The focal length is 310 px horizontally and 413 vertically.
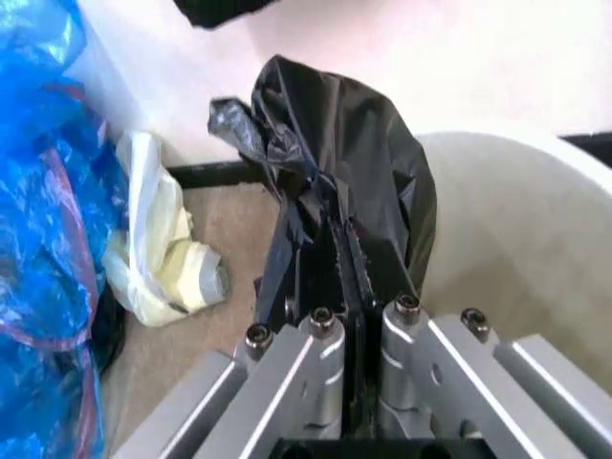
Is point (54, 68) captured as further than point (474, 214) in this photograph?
Yes

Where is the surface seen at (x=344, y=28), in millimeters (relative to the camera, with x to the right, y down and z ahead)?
(57, -203, 412)

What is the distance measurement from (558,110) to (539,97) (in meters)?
0.04

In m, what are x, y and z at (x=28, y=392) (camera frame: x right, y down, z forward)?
(-0.451, 0.199, 0.508)

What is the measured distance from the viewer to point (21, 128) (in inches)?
17.93

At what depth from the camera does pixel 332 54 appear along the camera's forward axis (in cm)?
44.1

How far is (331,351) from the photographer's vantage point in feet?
0.28

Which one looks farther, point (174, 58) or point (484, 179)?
point (174, 58)

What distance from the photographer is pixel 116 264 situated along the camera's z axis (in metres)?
0.55

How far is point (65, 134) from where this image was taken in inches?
20.26

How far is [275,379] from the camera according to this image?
0.230 ft

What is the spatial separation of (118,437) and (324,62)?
57.6cm

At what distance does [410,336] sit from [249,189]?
0.60 m

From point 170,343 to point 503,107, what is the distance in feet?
2.04

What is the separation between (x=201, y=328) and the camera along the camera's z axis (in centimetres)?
56.8

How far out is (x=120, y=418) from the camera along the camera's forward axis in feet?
1.78

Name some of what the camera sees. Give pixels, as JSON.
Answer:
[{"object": "bin", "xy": [517, 249]}, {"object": "black film", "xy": [335, 163]}]

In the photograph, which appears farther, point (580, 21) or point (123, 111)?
point (123, 111)
